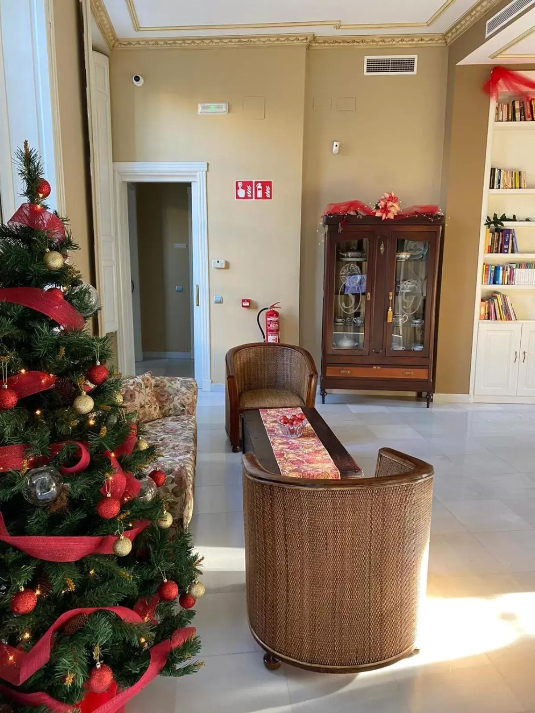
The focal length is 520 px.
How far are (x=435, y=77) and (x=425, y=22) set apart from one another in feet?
1.81

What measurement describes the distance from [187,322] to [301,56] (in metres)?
3.91

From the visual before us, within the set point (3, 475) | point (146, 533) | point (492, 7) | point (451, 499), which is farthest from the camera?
point (492, 7)

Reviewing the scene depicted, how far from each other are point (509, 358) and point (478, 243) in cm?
125

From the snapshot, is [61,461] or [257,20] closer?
[61,461]

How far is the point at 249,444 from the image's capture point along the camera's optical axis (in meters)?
3.01

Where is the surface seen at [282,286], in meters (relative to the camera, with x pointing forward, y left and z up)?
(5.50, -0.16, 0.75)

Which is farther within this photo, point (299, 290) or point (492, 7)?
point (299, 290)

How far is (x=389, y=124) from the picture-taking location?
17.4 ft

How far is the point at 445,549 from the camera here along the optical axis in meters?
2.68

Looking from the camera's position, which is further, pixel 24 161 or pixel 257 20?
pixel 257 20

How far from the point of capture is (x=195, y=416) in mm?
3627

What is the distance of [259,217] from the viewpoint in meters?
5.39

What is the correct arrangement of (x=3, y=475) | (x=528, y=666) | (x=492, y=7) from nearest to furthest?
(x=3, y=475) < (x=528, y=666) < (x=492, y=7)

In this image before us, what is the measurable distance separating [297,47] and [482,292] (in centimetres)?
310

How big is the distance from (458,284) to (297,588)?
4294 mm

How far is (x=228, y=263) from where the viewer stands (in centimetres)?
548

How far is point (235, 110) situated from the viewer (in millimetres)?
5203

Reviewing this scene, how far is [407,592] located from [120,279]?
4.51 metres

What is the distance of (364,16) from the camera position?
184 inches

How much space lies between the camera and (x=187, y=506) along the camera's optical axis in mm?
2549

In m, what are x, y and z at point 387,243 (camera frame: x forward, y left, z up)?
(5.07, -1.18, 1.11)

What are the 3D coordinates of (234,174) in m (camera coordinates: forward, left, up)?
(5.32, 0.34, 1.87)
